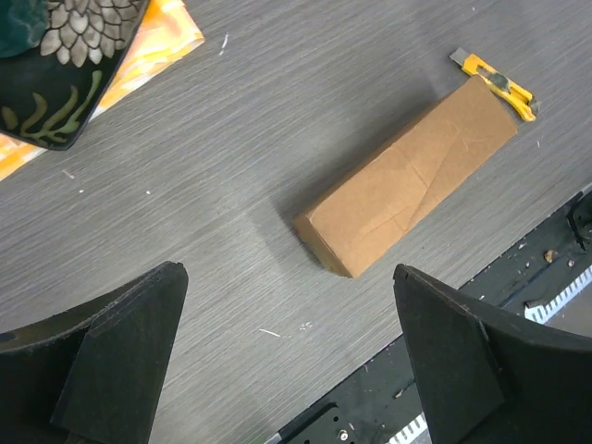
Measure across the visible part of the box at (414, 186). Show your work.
Real size ≈ 7.3 cm
Edges: (382, 148), (433, 208)
Apparent size = √((433 - 382)² + (208 - 148)²) = 79 px
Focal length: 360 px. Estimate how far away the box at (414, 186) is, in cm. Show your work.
Depth = focal length × real size / apparent size = 360 × 7.3 / 79 = 33.3 cm
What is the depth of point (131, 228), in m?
0.335
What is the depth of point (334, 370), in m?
0.409
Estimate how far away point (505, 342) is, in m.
0.072
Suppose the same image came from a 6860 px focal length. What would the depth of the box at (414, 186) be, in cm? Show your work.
Depth = focal length × real size / apparent size = 6860 × 7.3 / 79 = 633.9 cm
